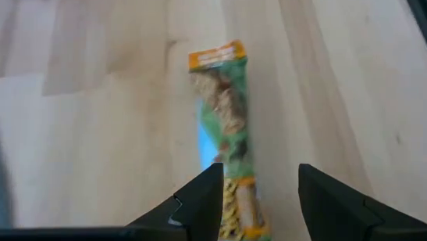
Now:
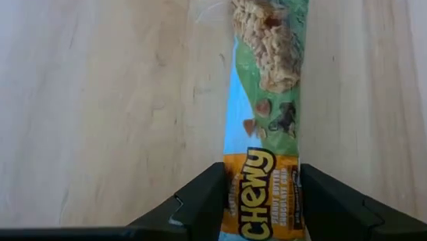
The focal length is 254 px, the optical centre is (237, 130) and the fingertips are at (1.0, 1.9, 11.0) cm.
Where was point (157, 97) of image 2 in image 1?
[152, 149]
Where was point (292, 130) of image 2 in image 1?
[246, 159]
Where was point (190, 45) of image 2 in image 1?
[170, 110]
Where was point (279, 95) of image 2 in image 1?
[233, 136]
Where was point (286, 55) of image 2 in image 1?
[235, 108]
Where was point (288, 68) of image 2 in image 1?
[237, 116]
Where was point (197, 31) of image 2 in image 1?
[173, 99]
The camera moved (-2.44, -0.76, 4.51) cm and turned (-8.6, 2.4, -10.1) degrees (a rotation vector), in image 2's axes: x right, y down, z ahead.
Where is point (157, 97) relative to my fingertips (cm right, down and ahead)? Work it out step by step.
In image 1: (152, 149)
Lens distortion: small
With the camera's turn undone = (152, 149) rotated by (8.6, -2.4, 10.1) degrees = (141, 95)
Shift in x = 141 - 157 = -16 px
Pixels from centre = 141 - 237 = -96 px
Depth = (focal length * move right - pixels from centre * move ahead) / shift = (254 * (-2.44) - (-96) * 4.51) / (-16) = (-619.76 - (-432.96)) / (-16) = -186.8 / (-16) = 11.7 cm
Right of the camera = (x - centre x) * depth / focal length = (157 - 237) * 11.7 / 254 = -3.7 cm
Down from the camera = (y - centre y) * depth / focal length = (97 - 130) * 11.7 / 254 = -1.5 cm
Offset = (right, down, depth) - fingertips = (-3.7, -1.5, 11.7) - (1.0, 1.9, 11.0) = (-4.7, -3.4, 0.7) cm
Between the fingers? no
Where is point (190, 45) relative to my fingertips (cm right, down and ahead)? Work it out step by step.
In image 1: (170, 110)
Lens distortion: small
With the camera's turn undone = (170, 110) rotated by (8.6, -2.4, 10.1) degrees = (165, 58)
Shift in x = 165 - 190 = -25 px
Pixels from centre = 165 - 237 = -72 px
Depth = (focal length * move right - pixels from centre * move ahead) / shift = (254 * (-2.44) - (-72) * 4.51) / (-25) = (-619.76 - (-324.72)) / (-25) = -295.04 / (-25) = 11.8 cm
Right of the camera = (x - centre x) * depth / focal length = (190 - 237) * 11.8 / 254 = -2.2 cm
Down from the camera = (y - centre y) * depth / focal length = (45 - 130) * 11.8 / 254 = -3.9 cm
Offset = (right, down, depth) - fingertips = (-2.2, -3.9, 11.8) - (1.0, 1.9, 11.0) = (-3.2, -5.8, 0.8) cm
Between the fingers? no
